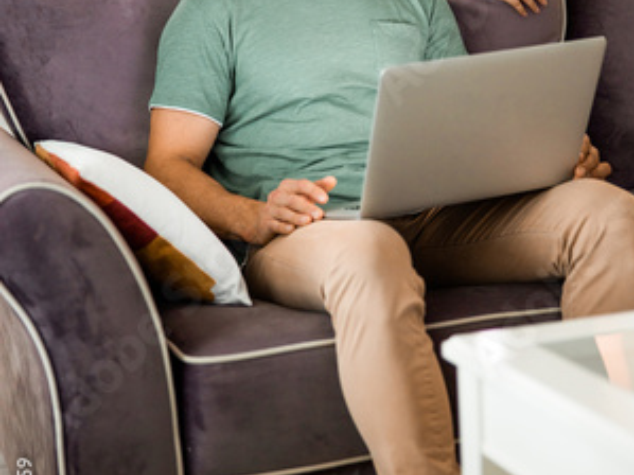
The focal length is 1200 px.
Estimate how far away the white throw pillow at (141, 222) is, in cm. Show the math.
Opposite edges: (35, 144), (251, 303)
True size ≈ 35.3 cm
Size in pixels = √((251 − 35)² + (303 − 144)²) = 268 px
Depth = focal length × true size ÷ size in pixels = 1200 × 35.3 ÷ 268 = 158.1 cm
